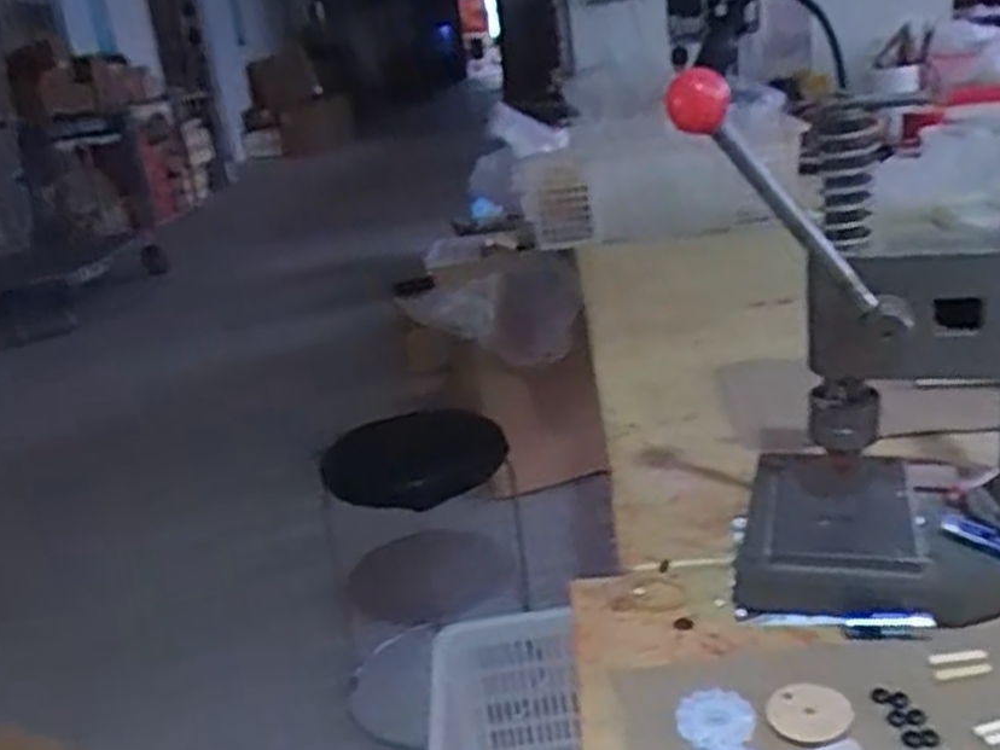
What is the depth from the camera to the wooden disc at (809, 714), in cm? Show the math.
Opposite edges: (764, 714), (855, 714)
Actual span across the view: about 4.7 cm
Span in the image = 855 - 764 = 91 px
Focal length: about 960 px
Depth = focal length * actual span / span in the image = 960 * 4.7 / 91 = 49.6 cm
